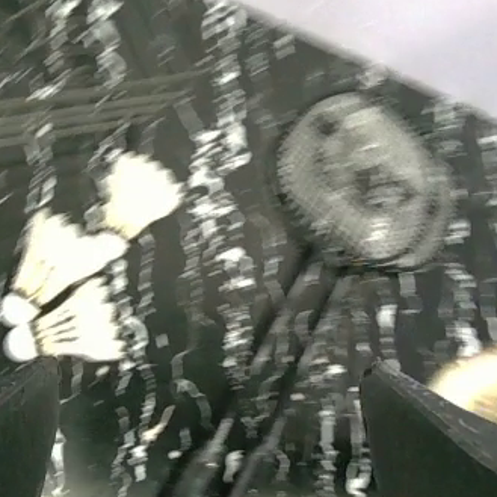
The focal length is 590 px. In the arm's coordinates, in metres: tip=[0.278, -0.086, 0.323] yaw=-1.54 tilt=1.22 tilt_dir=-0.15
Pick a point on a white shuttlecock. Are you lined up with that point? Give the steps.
White shuttlecock: pixel (142, 191)
Going straight down, the gripper lands at: (11, 442)
Gap right in the image ≈ 0.089 m
Gap up in the image ≈ 0.227 m
Image right, in the arm's axes = (cos(yaw), sin(yaw)) = (cos(-1.54), sin(-1.54)) = (0.031, -1.000)
Image up, in the arm's axes = (-sin(yaw), cos(yaw)) = (1.000, 0.031)
Move = gap right × image right + gap up × image up = 0.089 × (0.031, -1.000) + 0.227 × (1.000, 0.031) = (0.230, -0.082) m
Target = tip + move = (0.278, -0.086) + (0.230, -0.082) = (0.508, -0.168) m
Distance to move = √(0.230² + (-0.082)²) = 0.244 m
Lined up (within 0.02 m)? 0.244 ≥ 0.02, so no
